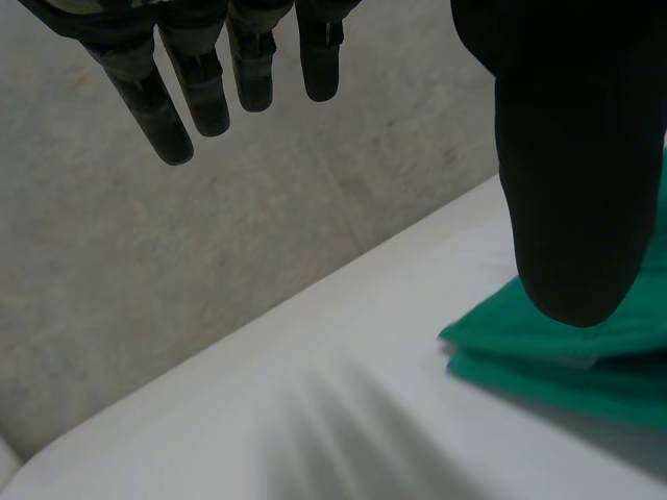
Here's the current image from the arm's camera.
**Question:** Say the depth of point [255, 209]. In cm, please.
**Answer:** 62.1 centimeters

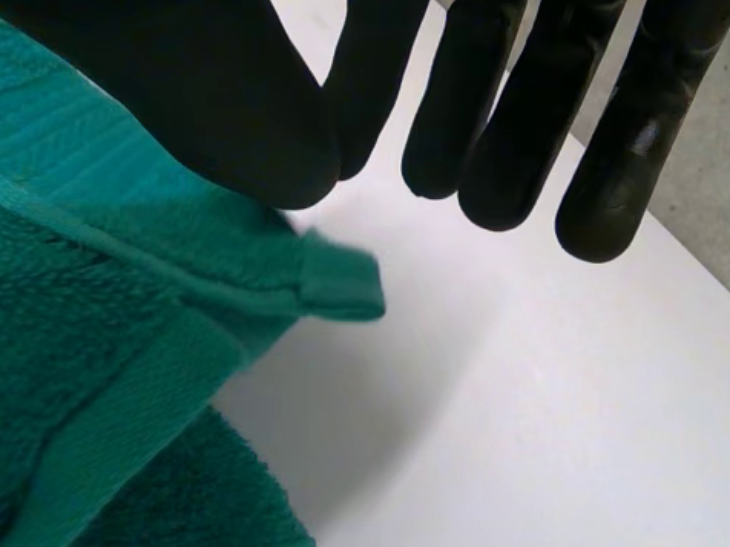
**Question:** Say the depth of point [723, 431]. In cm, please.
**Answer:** 41.1 centimeters

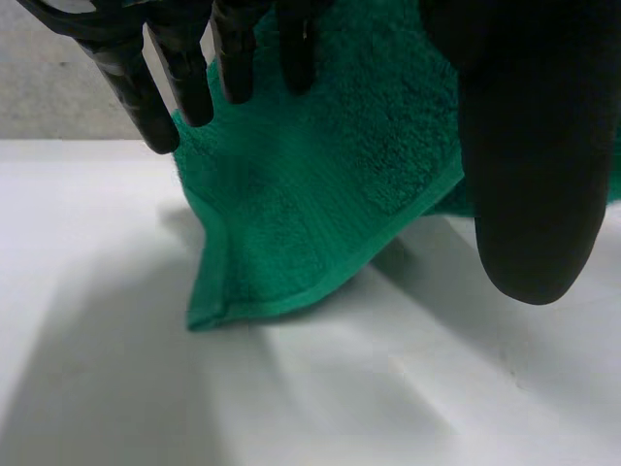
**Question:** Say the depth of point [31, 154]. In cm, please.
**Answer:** 48.4 centimeters

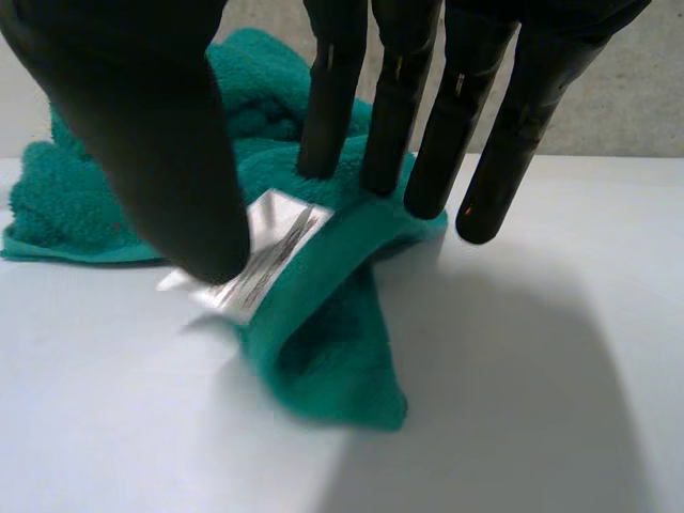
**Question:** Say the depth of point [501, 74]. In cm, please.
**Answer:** 49.1 centimeters

